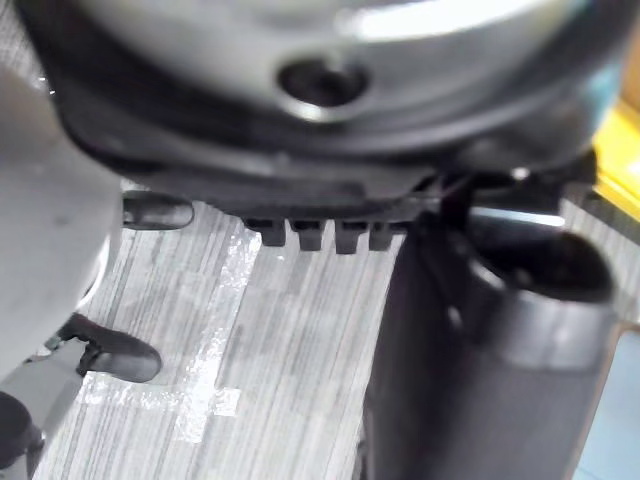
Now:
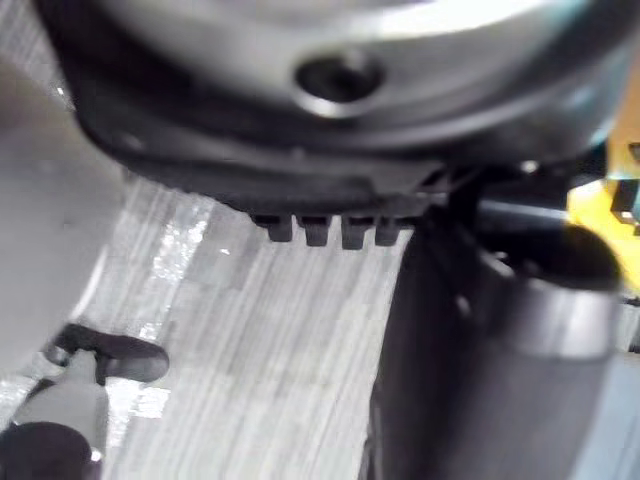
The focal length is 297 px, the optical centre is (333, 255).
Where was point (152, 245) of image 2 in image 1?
[219, 256]
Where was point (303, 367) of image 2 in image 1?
[359, 368]
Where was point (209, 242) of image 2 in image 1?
[267, 250]
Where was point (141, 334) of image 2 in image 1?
[213, 337]
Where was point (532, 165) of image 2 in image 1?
moved
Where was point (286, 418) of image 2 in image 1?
[345, 418]
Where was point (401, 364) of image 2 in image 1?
on the gripper
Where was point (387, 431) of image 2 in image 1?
on the gripper
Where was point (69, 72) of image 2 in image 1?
on the gripper
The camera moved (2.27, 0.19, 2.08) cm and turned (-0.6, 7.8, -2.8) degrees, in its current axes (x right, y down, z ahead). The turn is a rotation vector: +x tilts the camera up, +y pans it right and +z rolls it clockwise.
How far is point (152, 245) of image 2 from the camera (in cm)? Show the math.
Same point in image 1: (219, 256)
Lens distortion: small
Without the rotation = (219, 256) rotated by (0.6, -7.8, 2.8) degrees = (170, 246)
Disparity in x = 170 - 152 = 18 px
Pixels from centre = 170 - 333 = -163 px
Depth = (focal length * move right - pixels from centre * move ahead) / disparity = (297 * 2.27 - (-163) * 2.08) / 18 = (674.19 - (-339.04)) / 18 = 1013.23 / 18 = 56.3 cm
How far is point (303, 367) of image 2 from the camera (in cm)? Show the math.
Same point in image 1: (359, 368)
Lens distortion: small
Without the rotation = (359, 368) rotated by (0.6, -7.8, 2.8) degrees = (313, 364)
Disparity in x = 313 - 303 = 10 px
Pixels from centre = 313 - 333 = -20 px
Depth = (focal length * move right - pixels from centre * move ahead) / disparity = (297 * 2.27 - (-20) * 2.08) / 10 = (674.19 - (-41.6)) / 10 = 715.79 / 10 = 71.6 cm
